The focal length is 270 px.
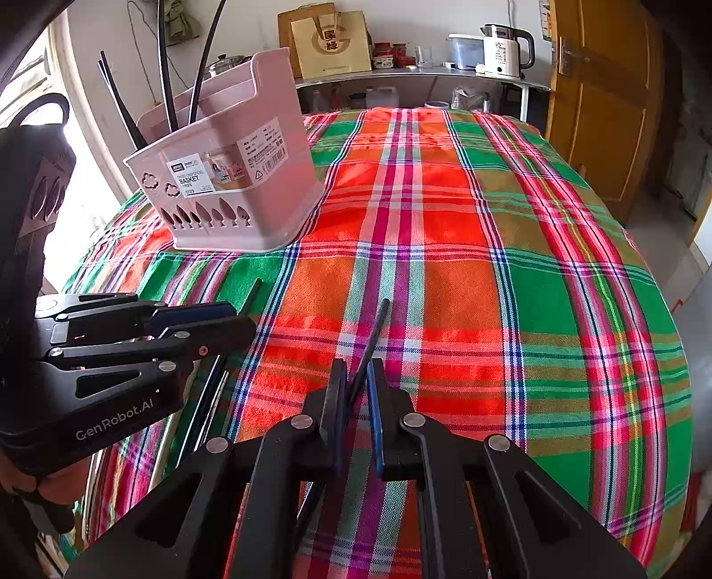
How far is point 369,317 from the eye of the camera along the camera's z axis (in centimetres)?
14.4

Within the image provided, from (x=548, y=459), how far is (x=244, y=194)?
225 millimetres

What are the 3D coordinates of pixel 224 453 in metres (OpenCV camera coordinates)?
(-0.036, 0.043, 0.061)

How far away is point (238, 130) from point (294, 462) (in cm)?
16.3

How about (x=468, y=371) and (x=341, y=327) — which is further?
(x=341, y=327)

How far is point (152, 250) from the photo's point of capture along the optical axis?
9.03 inches

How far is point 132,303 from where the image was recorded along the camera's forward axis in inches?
4.65

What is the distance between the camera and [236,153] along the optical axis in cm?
13.6

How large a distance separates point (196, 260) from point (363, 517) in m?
0.222

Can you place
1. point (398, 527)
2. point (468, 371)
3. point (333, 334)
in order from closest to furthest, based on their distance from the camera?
point (398, 527) < point (468, 371) < point (333, 334)

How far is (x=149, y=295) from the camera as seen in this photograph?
0.628 ft

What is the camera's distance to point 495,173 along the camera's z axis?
0.217 meters

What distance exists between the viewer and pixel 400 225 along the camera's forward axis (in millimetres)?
184

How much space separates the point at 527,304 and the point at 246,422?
161 mm

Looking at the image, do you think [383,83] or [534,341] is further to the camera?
[383,83]

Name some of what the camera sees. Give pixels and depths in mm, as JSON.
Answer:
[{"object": "plaid tablecloth", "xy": [490, 267], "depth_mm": 149}, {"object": "pink basket", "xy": [232, 187], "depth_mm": 157}]

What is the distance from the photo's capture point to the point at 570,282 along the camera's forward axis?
0.132 meters

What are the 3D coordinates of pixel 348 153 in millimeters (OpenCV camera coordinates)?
(-6, -167, 284)
